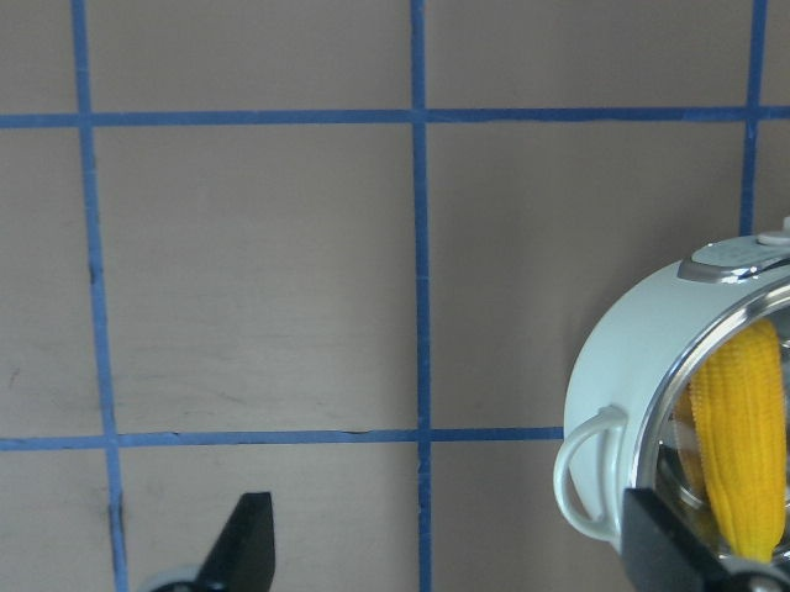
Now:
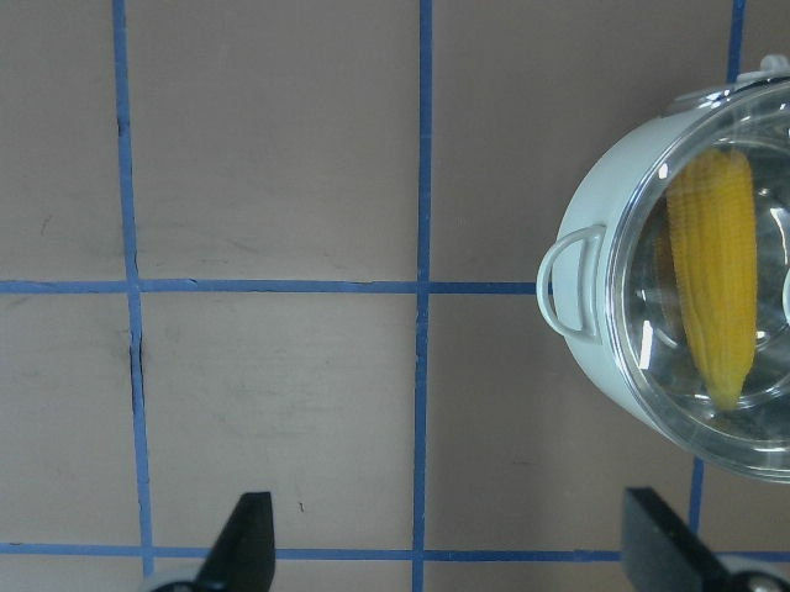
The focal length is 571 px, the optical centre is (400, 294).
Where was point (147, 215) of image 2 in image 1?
[124, 366]
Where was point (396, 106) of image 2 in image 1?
[391, 247]
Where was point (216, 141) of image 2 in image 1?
[198, 287]
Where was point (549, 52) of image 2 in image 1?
[554, 188]
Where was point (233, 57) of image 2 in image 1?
[215, 199]
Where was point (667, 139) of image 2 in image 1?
[695, 327]
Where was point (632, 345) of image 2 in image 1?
hidden
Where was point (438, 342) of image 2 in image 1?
[442, 492]
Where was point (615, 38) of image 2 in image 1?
[624, 172]
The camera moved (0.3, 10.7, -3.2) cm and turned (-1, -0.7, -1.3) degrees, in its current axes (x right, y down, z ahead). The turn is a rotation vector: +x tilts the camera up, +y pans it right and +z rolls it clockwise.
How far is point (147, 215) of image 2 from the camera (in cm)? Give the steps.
In image 1: (124, 366)
Lens distortion: small
Corrected for the turn = (124, 366) rotated by (1, 0.7, 1.3) degrees = (132, 349)
Disparity in y = 349 − 215 = 134 px
Pixels from centre = 349 − 294 = 55 px
Depth = (focal length × move down − pixels from centre × move ahead) / disparity = (571 × 10.7 − 55 × (-3.2)) / 134 = (6109.7 − (-176)) / 134 = 6285.7 / 134 = 46.9 cm
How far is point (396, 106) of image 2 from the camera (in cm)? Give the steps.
In image 1: (391, 247)
Lens distortion: small
Corrected for the turn = (391, 247) rotated by (1, 0.7, 1.3) degrees = (399, 237)
Disparity in y = 237 − 106 = 131 px
Pixels from centre = 237 − 294 = -57 px
Depth = (focal length × move down − pixels from centre × move ahead) / disparity = (571 × 10.7 − (-57) × (-3.2)) / 131 = (6109.7 − 182.4) / 131 = 5927.3 / 131 = 45.2 cm
